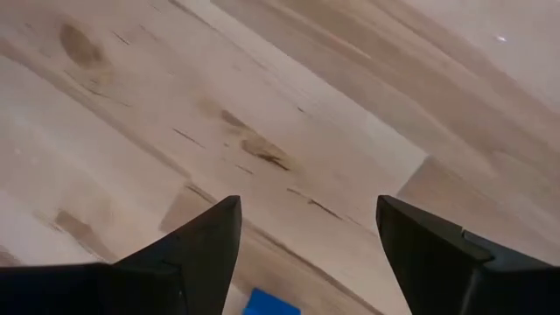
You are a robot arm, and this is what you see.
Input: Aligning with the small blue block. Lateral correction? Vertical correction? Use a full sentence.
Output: Lining up the fingers on the small blue block means moving them 1.1 inches left and 3.5 inches down.
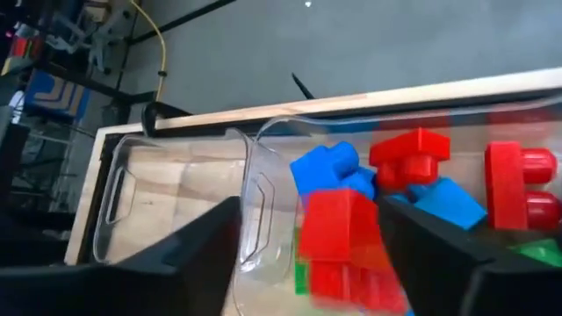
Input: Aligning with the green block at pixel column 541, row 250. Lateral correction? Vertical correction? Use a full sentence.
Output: Lining up the fingers on the green block at pixel column 541, row 250 means moving them 6.1 inches right and 2.6 inches down.
